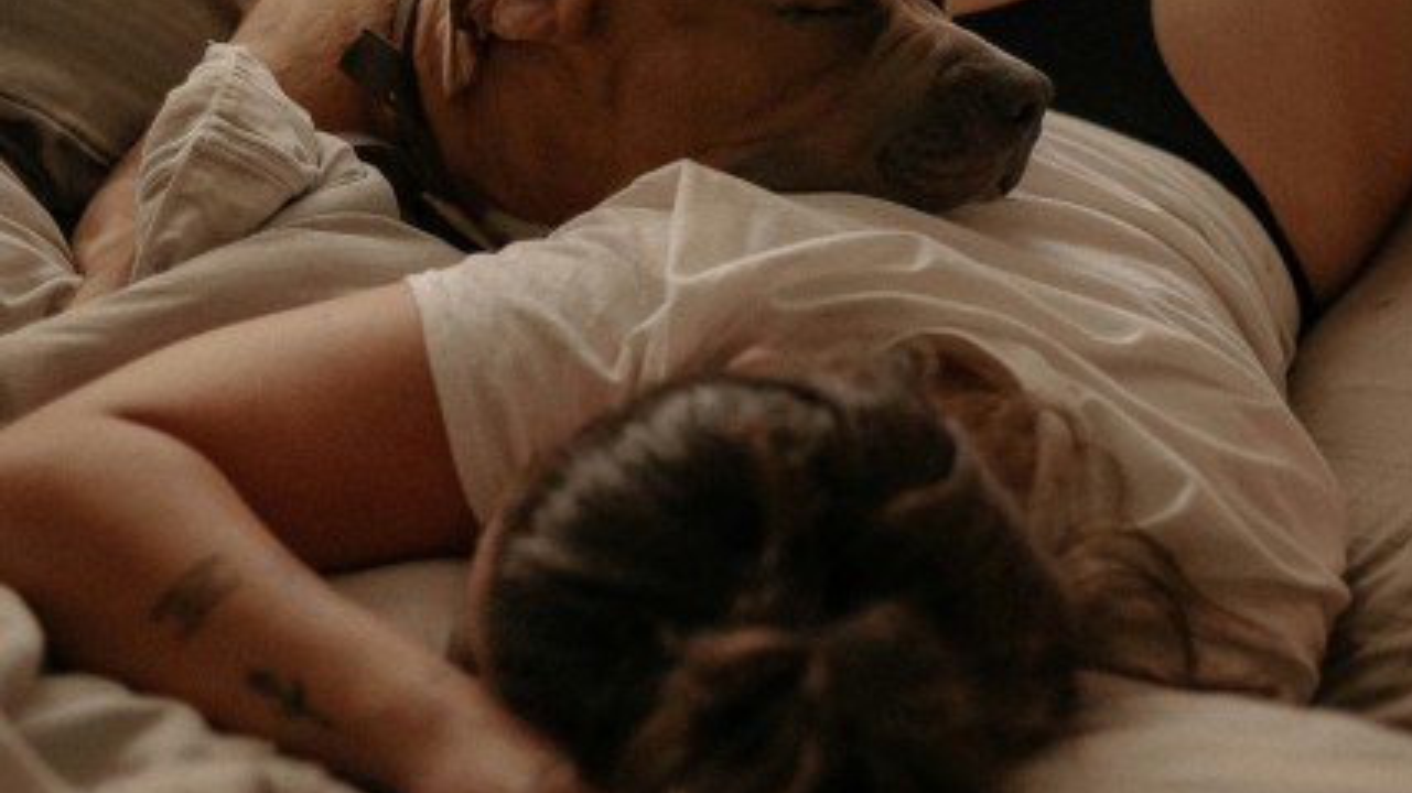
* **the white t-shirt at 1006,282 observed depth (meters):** 1.74
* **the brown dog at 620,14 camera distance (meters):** 1.94
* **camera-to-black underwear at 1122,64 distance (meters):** 2.07
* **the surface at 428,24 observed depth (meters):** 1.98
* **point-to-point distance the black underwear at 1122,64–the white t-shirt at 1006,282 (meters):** 0.34
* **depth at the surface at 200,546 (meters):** 1.59
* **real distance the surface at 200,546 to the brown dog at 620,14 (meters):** 0.44
